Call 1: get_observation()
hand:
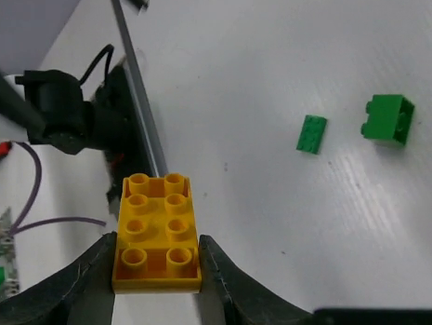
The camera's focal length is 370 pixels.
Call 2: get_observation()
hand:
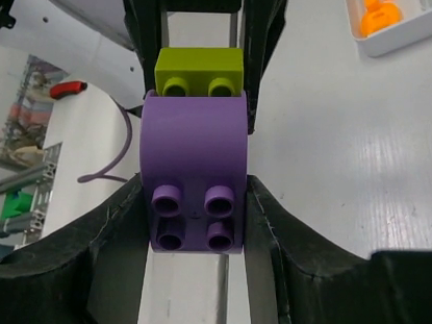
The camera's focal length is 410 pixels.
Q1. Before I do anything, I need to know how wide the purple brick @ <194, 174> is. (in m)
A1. 0.032 m or so.

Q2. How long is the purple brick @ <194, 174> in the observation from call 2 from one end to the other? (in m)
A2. Roughly 0.053 m at its longest.

